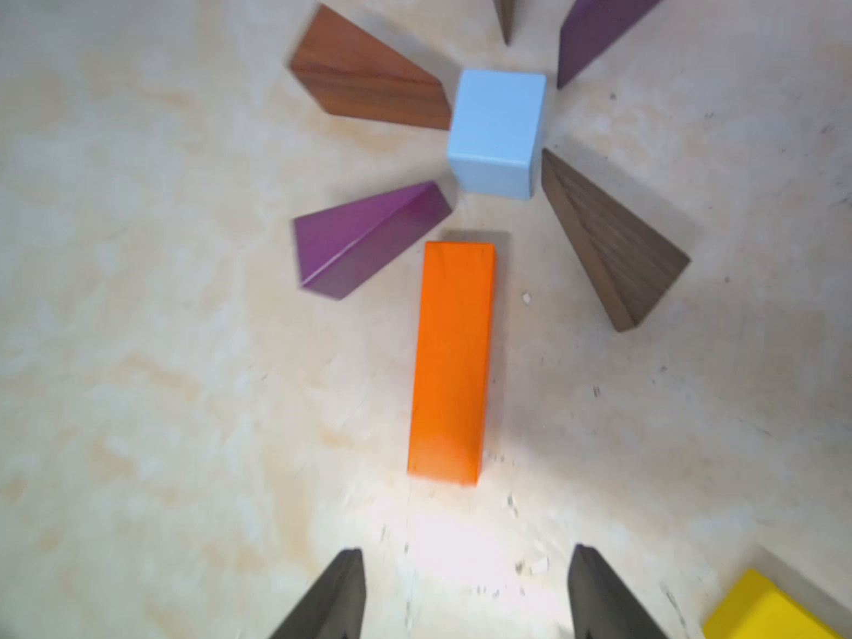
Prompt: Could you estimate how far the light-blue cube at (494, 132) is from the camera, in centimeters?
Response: about 12.3cm

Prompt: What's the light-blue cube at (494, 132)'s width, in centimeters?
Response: about 3.1cm

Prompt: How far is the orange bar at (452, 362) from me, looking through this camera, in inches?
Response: about 5.4in

